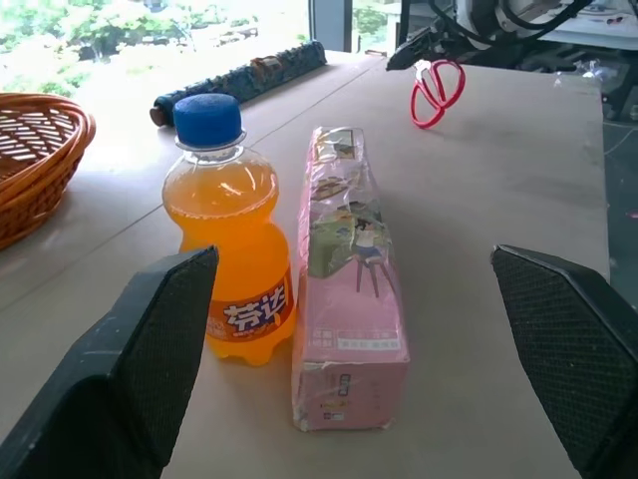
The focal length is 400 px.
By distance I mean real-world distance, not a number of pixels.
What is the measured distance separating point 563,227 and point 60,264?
0.415 m

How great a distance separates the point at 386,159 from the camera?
1.411 feet

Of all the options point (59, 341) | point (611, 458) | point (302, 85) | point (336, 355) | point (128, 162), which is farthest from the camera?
point (302, 85)

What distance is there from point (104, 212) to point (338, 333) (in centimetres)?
29.0

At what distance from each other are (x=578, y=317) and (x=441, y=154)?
389 mm

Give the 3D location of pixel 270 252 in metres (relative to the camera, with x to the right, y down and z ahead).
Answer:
(-0.024, 0.006, 0.193)

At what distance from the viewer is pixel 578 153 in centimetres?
43.4

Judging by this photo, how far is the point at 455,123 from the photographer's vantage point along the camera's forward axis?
1.623ft

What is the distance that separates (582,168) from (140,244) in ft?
1.448

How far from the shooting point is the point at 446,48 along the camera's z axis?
1.532ft

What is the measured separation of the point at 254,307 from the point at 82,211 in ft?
0.870

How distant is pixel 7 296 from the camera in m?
0.286

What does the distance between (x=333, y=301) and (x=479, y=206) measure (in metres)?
0.217

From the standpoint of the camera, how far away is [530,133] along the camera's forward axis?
47.0cm

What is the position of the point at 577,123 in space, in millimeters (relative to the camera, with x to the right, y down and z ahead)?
(328, -151, 494)

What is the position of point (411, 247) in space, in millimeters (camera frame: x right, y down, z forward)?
(72, 5, 311)

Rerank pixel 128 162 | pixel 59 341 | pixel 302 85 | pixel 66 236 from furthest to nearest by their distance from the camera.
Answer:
pixel 302 85 → pixel 128 162 → pixel 66 236 → pixel 59 341

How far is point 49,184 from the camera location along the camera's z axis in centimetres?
31.8

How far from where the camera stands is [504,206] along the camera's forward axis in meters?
0.353

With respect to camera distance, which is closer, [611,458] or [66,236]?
[611,458]

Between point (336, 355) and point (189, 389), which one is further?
point (336, 355)

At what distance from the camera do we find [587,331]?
2.61 inches

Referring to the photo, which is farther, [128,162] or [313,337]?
[128,162]
